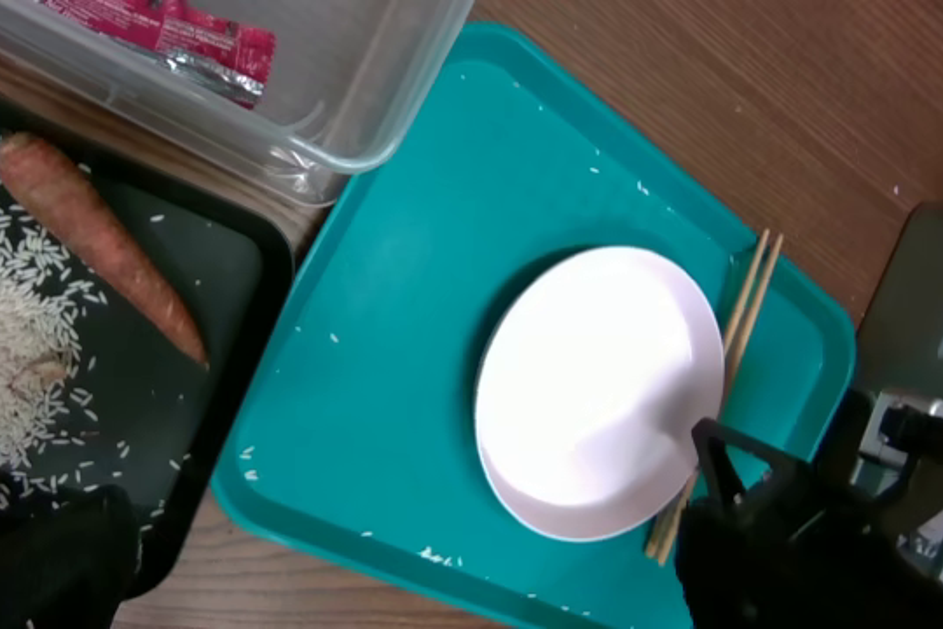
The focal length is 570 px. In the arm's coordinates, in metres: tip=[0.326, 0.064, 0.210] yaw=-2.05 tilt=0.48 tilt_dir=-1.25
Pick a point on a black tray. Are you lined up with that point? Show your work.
Black tray: pixel (219, 245)
Spot straight below the gripper: (270, 336)
Error right in the image ≈ -0.024 m
Error up in the image ≈ 0.045 m
Image right, in the arm's axes = (cos(yaw), sin(yaw)) = (cos(-2.05), sin(-2.05)) = (-0.461, -0.887)
Image up, in the arm's axes = (-sin(yaw), cos(yaw)) = (0.887, -0.461)
Move = error right × image right + error up × image up = -0.024 × (-0.461, -0.887) + 0.045 × (0.887, -0.461) = (0.051, 0.001) m
Goal = tip + move = (0.326, 0.064) + (0.051, 0.001) = (0.377, 0.065) m
Distance to move = √(0.051² + 0.001²) = 0.051 m
Lined up (within 0.02 m)? 0.051 ≥ 0.02, so no
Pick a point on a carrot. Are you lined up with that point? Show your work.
Carrot: pixel (44, 180)
Spot straight below the gripper: (270, 336)
Error right in the image ≈ -0.092 m
Error up in the image ≈ 0.071 m
Image right, in the arm's axes = (cos(yaw), sin(yaw)) = (cos(-2.05), sin(-2.05)) = (-0.461, -0.887)
Image up, in the arm's axes = (-sin(yaw), cos(yaw)) = (0.887, -0.461)
Move = error right × image right + error up × image up = -0.092 × (-0.461, -0.887) + 0.071 × (0.887, -0.461) = (0.105, 0.049) m
Goal = tip + move = (0.326, 0.064) + (0.105, 0.049) = (0.431, 0.113) m
Distance to move = √(0.105² + 0.049²) = 0.116 m
Lined up (within 0.02 m)? 0.116 ≥ 0.02, so no
